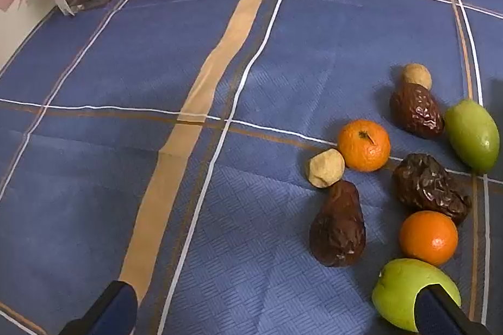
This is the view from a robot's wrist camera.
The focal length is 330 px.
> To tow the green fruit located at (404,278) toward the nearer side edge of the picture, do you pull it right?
Yes
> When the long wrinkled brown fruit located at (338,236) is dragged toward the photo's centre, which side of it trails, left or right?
Right
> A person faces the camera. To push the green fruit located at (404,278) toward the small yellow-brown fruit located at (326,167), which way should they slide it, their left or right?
Right
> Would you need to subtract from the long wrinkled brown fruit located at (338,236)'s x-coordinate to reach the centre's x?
Yes
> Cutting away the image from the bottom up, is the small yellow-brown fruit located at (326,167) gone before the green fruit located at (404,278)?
No
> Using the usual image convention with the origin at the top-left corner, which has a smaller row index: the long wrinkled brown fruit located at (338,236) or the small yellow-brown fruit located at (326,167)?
The small yellow-brown fruit
